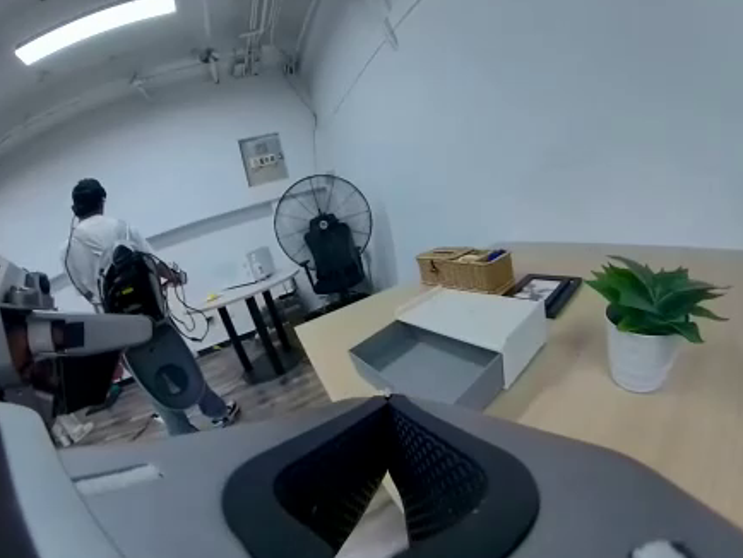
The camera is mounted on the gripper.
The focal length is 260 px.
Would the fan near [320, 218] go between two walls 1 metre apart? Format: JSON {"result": true}
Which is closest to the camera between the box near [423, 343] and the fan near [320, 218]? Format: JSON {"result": "box"}
